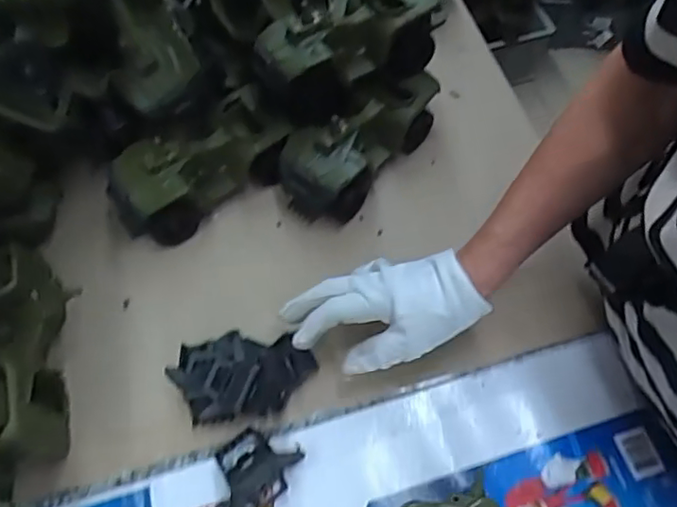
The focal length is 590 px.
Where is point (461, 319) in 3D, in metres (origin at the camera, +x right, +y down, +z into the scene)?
(0.095, 0.051, 0.455)

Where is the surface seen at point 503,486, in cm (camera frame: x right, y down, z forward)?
(12.9, 18.1, 46.4)

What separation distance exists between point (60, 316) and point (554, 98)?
1.44 m

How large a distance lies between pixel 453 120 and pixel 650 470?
773 millimetres

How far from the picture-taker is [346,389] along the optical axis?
508 mm

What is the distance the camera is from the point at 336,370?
513 mm

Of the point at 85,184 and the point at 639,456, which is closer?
the point at 639,456

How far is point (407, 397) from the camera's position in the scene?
1.643 feet

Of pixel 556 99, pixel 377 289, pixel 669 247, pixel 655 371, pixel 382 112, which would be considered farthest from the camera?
pixel 556 99

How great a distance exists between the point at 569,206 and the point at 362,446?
0.25m

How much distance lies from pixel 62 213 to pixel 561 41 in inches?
54.13

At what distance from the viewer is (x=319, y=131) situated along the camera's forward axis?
554mm

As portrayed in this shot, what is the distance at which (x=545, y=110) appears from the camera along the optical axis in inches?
62.42

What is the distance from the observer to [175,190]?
535 millimetres

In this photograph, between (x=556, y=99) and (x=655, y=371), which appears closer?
(x=655, y=371)

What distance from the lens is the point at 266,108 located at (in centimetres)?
55.6

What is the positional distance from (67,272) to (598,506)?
49.7cm

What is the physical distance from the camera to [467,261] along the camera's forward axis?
1.503 ft

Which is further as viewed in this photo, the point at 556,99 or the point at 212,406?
the point at 556,99

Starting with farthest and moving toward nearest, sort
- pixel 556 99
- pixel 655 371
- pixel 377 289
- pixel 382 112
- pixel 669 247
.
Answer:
pixel 556 99 → pixel 382 112 → pixel 377 289 → pixel 655 371 → pixel 669 247

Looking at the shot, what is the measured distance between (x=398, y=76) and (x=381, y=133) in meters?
0.06

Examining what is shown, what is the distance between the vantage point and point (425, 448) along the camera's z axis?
1.579 ft

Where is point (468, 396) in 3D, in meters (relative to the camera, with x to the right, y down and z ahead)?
(0.109, 0.120, 0.499)
